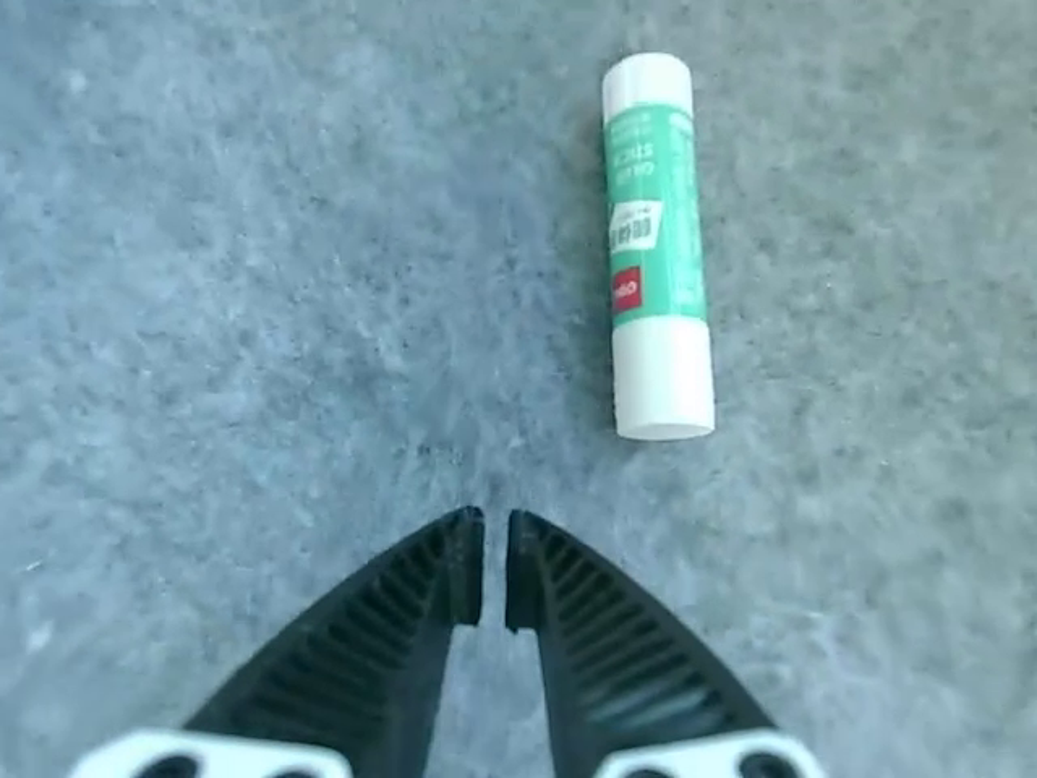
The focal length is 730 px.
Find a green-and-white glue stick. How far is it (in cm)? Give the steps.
Position in the image: (657, 243)
Endpoints: (648, 52), (666, 439)
Size in the image = √((666 - 648)² + (439 - 52)²) = 387 px
Real size ≈ 8.6 cm
Distance = focal length · real size / size in the image = 730 · 8.6 / 387 = 16.2 cm
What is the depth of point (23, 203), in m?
0.156
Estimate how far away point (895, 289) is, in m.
0.173
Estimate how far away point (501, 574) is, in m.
0.150
